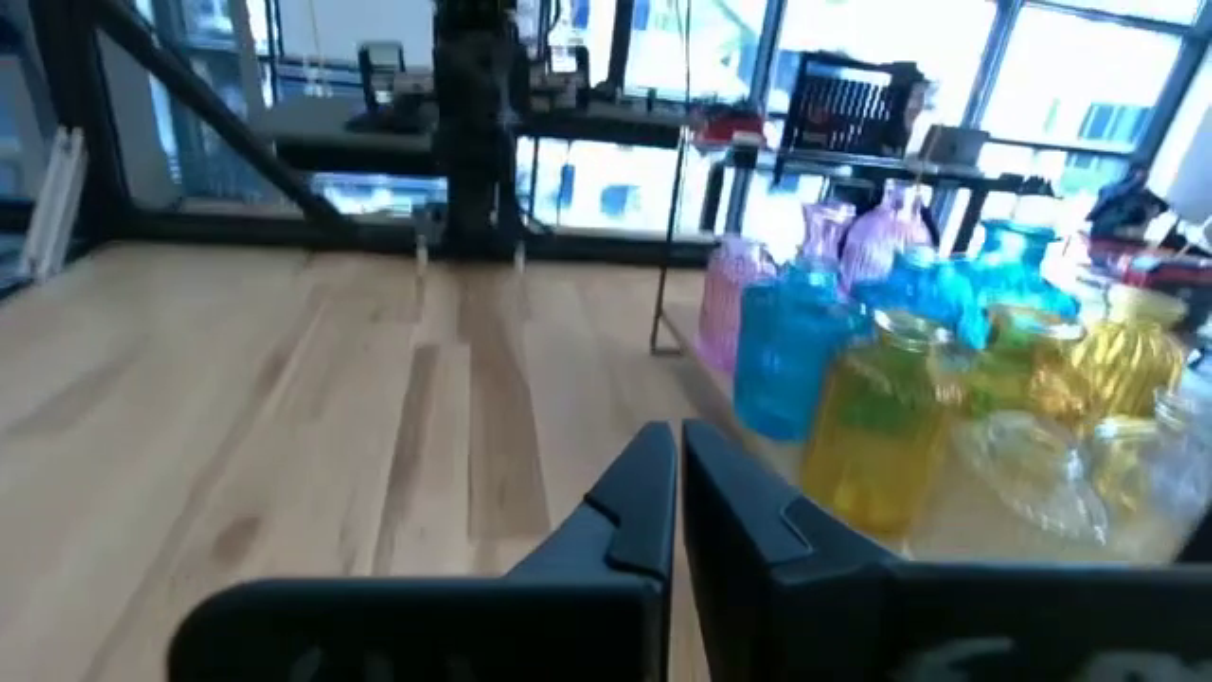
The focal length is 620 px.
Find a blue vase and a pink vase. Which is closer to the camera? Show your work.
Blue vase: at (802, 323), depth ≈ 33.8 cm
Pink vase: at (739, 266), depth ≈ 42.1 cm
Compare the depths: 33.8 < 42.1
Closer to the camera: blue vase
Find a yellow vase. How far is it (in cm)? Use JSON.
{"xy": [1129, 357], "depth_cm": 30.5}
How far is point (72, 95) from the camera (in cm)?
57.2
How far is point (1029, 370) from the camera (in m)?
0.289
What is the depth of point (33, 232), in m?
0.548
